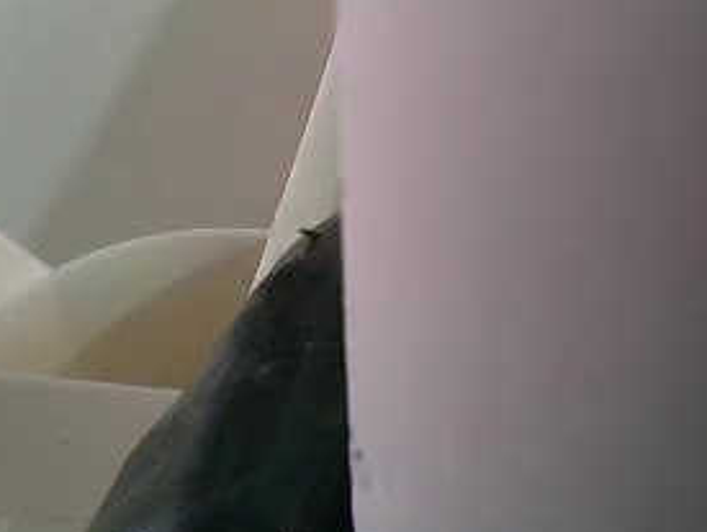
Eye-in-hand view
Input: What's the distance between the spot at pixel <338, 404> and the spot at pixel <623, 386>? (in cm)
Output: Around 1.8 centimetres.
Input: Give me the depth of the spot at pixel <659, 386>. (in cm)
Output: 5.4 centimetres, roughly.
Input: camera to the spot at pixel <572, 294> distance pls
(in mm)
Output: Estimated at 53 millimetres.
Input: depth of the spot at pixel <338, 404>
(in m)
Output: 0.065 metres from the camera.
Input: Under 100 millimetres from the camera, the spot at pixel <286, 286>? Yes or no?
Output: Yes.
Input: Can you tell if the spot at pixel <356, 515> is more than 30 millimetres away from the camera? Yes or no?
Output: Yes.
